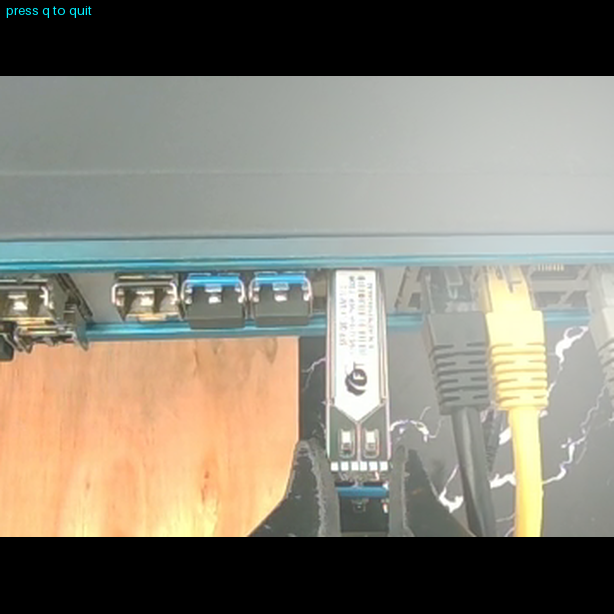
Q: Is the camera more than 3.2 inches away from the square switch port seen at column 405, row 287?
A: Yes.
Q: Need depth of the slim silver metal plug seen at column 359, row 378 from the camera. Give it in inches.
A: 5.6
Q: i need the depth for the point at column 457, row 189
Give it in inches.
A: 6.0
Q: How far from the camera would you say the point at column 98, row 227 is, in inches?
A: 5.7
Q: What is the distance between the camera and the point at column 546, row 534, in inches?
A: 17.0
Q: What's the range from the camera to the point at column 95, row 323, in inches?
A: 6.9
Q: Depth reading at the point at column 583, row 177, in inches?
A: 6.1
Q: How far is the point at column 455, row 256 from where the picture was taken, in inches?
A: 5.8
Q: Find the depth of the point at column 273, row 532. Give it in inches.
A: 3.7
